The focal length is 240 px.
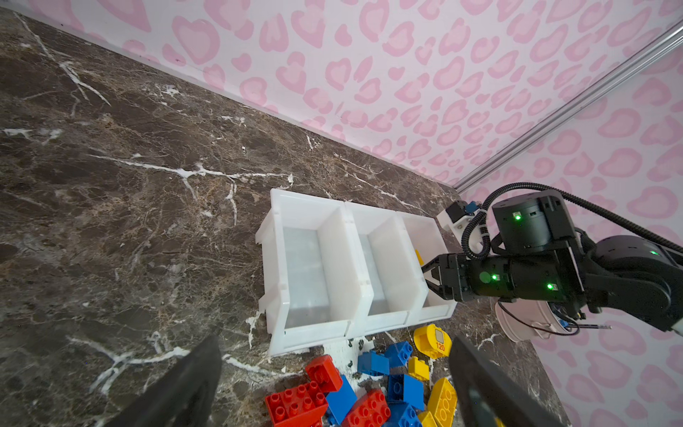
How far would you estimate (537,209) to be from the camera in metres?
0.28

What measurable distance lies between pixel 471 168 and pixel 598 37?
39.5 cm

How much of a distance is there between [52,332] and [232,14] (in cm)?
46.3

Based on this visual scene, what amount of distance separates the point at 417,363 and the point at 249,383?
0.868 ft

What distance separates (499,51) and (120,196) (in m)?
0.75

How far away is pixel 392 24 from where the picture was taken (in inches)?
18.05

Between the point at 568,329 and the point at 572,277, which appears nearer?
the point at 572,277

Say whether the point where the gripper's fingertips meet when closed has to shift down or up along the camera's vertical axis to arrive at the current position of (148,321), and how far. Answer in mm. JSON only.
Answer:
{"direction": "down", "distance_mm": 55}

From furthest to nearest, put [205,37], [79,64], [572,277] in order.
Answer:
[205,37] > [79,64] > [572,277]

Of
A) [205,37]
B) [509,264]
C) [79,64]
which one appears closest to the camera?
[509,264]

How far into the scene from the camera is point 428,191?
2.461 feet

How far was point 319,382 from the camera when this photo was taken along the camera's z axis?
0.950ft

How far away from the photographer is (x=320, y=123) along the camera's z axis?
59.7cm

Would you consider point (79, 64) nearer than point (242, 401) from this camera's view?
No

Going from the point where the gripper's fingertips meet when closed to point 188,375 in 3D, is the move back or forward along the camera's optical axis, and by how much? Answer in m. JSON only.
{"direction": "back", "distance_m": 0.022}

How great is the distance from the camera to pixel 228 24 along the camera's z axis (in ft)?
1.36

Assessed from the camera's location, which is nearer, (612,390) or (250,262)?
(250,262)

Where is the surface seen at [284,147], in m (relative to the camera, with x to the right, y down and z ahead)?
(-0.102, -0.124, 0.488)

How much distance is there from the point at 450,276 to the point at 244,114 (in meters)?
0.46

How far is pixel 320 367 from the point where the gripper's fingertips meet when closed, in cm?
23.2

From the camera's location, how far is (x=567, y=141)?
2.276 ft

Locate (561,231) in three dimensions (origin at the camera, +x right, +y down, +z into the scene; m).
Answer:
(0.256, 0.019, 0.268)

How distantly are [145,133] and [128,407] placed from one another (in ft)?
1.27

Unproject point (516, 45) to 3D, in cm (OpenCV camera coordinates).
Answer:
(40.8, -35.0, 53.3)

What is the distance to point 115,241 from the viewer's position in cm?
26.3

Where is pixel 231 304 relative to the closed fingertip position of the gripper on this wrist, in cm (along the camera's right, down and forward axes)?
(-12.7, 5.5, 20.0)

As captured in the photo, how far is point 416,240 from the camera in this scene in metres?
0.52
